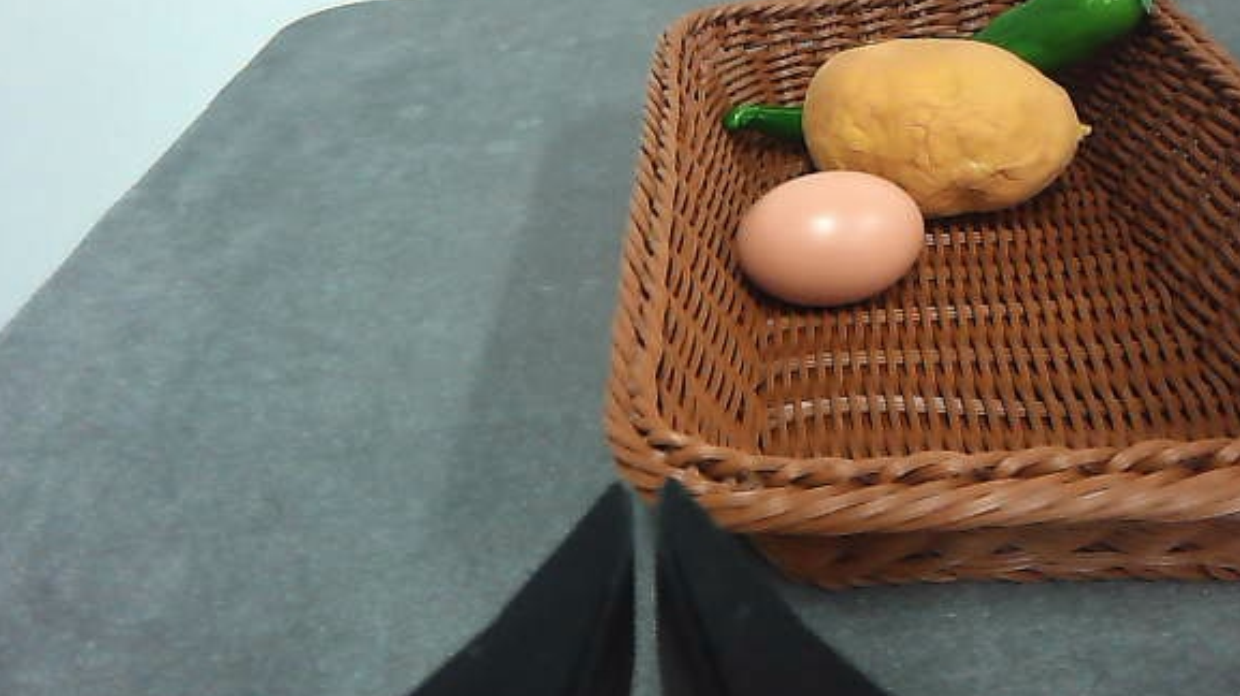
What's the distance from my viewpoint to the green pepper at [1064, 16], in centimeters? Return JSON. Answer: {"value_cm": 36.4}
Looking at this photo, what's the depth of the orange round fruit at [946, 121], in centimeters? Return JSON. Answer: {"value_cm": 32.1}
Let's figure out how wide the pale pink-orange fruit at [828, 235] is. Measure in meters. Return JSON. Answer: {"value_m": 0.043}
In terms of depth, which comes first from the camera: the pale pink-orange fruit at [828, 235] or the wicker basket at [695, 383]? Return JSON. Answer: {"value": "wicker basket"}
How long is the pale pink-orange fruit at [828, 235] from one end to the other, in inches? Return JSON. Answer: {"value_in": 2.4}
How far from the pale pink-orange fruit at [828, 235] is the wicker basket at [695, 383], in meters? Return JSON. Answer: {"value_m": 0.075}
